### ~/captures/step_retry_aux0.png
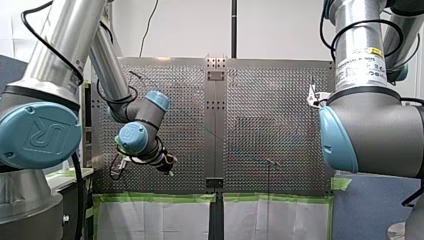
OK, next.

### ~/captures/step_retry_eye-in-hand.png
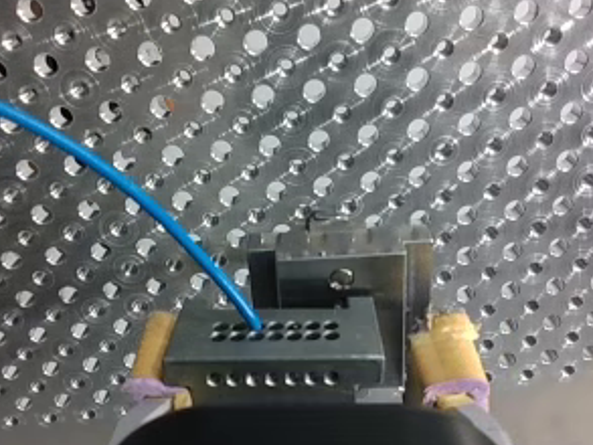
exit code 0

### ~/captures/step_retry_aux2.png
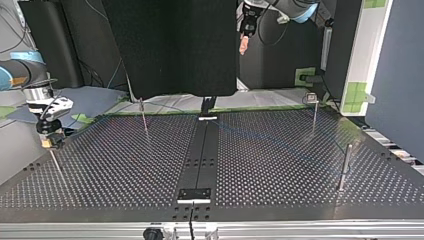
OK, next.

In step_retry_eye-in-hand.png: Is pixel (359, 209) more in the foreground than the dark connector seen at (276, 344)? No
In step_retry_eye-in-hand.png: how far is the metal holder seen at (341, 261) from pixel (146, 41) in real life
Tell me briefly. I'd say 14.6 cm.
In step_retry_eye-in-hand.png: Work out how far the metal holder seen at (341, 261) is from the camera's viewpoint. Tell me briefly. It's about 12.1 cm away.
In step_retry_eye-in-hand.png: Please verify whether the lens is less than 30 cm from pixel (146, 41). Yes
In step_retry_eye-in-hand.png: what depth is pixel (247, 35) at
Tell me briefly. Looks like 22.8 cm.
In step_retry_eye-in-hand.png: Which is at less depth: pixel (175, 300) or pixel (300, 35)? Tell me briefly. Pixel (300, 35) is closest.
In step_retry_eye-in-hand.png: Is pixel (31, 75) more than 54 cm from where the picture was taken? No
